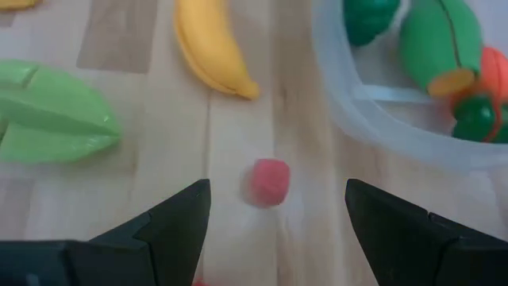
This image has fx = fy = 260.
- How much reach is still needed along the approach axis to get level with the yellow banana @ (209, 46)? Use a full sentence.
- In the pointing direction, the distance still to close between the jaws and the yellow banana @ (209, 46) is 7.5cm.
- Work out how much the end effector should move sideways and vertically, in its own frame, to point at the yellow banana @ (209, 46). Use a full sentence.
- Aligning the claw with the yellow banana @ (209, 46) in the gripper frame takes 3.9cm left and 5.7cm up.
